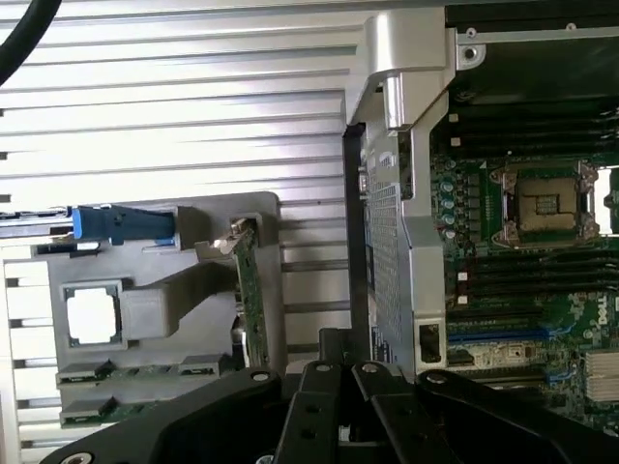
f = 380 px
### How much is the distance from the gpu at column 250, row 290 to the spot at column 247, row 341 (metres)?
0.037 m

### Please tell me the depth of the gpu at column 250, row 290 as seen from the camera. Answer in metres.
0.283 m

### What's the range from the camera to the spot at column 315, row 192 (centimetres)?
36.1 cm

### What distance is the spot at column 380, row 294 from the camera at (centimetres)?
28.1 cm

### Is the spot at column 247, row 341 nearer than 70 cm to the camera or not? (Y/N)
Y

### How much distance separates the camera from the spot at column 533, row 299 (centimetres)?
34.2 cm

